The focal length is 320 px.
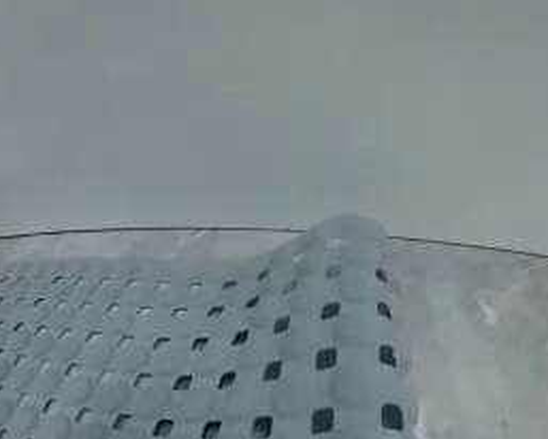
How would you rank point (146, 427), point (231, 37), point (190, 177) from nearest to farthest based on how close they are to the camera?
point (146, 427), point (231, 37), point (190, 177)

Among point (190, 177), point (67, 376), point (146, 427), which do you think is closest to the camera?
point (146, 427)

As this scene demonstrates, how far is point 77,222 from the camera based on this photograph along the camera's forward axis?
1.069 feet

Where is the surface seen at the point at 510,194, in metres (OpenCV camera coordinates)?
(0.178, -0.030, 0.213)

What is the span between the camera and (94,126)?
10.74 inches

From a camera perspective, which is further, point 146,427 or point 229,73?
point 229,73

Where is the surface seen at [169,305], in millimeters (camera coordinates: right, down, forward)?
(-72, 55, 215)

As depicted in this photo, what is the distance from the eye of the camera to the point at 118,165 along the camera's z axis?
0.933 feet

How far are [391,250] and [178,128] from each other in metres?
0.188

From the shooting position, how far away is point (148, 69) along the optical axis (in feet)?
0.794

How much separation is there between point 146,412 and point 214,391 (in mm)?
38

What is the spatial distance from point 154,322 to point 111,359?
35mm

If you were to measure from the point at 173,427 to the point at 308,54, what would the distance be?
230 millimetres

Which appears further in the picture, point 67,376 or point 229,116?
point 229,116

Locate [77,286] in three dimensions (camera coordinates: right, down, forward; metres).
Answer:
(-0.161, 0.045, 0.252)

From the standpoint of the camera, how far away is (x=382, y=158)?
23.1 cm

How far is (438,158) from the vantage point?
0.220 metres

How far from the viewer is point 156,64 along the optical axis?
0.239 m

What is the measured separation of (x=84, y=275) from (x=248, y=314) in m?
0.173

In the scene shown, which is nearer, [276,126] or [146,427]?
[146,427]

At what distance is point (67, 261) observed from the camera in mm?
291

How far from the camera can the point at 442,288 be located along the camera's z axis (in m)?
0.200

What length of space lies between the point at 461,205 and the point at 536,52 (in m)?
0.122
